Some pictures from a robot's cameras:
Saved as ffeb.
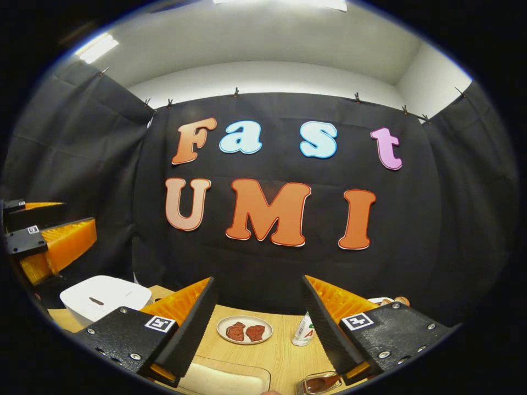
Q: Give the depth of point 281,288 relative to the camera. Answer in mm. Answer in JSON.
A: {"answer_mm": 717}
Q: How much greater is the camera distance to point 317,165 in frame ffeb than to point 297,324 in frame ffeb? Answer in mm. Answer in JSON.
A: {"answer_mm": 254}
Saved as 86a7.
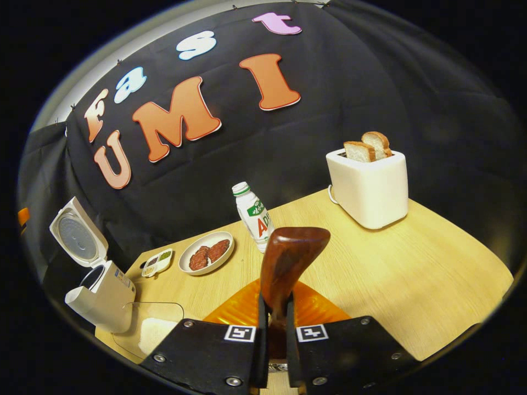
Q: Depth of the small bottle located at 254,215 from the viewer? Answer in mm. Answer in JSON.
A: {"answer_mm": 375}
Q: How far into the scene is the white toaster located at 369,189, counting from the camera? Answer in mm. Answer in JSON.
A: {"answer_mm": 272}
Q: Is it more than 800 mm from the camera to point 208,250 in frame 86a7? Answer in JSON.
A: {"answer": false}
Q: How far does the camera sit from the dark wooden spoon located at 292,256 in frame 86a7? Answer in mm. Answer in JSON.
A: {"answer_mm": 79}
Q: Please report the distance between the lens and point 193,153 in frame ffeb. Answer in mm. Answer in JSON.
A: {"answer_mm": 900}
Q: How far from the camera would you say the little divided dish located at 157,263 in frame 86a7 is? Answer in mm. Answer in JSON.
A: {"answer_mm": 552}
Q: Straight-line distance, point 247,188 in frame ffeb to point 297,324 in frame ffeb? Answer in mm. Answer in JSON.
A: {"answer_mm": 728}
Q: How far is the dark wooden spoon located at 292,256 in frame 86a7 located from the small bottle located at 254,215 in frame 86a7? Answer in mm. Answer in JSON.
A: {"answer_mm": 298}
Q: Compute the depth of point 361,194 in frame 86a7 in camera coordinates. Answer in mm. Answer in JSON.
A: {"answer_mm": 291}
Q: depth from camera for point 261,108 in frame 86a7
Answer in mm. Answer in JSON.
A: {"answer_mm": 569}
